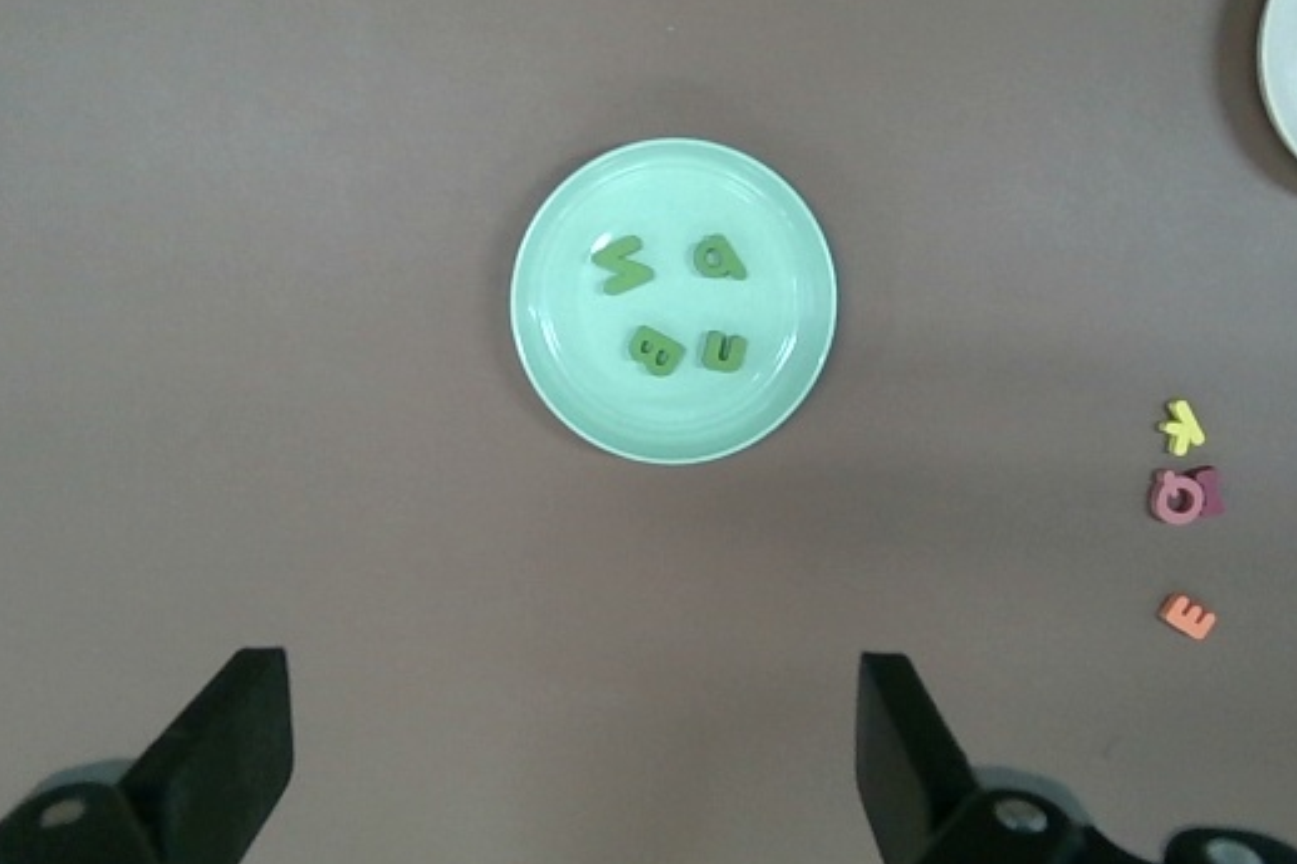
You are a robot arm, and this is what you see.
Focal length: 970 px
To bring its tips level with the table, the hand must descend 0.46 m.
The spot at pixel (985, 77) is 0.00 m above the table.
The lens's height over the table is 0.62 m.
